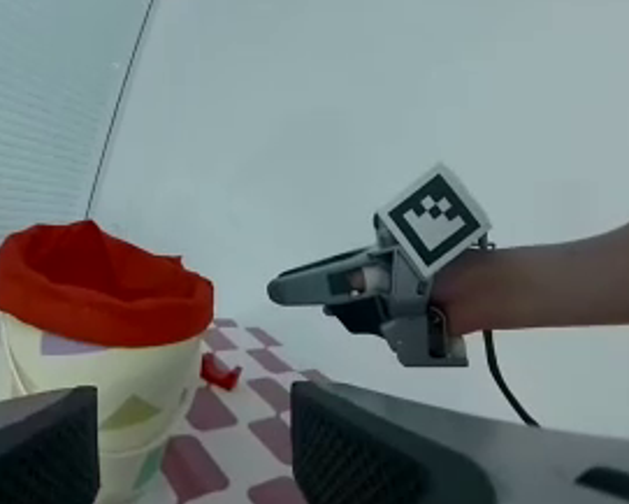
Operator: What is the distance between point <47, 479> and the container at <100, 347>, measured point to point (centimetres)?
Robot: 15.7
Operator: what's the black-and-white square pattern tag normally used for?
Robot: Tracking position and orientation with a camera.
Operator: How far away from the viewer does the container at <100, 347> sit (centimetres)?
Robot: 19.0
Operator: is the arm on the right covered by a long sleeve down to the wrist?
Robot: No, the forearm is bare.
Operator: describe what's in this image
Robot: A white bucket with red fabric over its rim sits by a pink-and-white checkered surface, while a hand holds a grey gripper device with a black-and-white square marker against a pale wall.
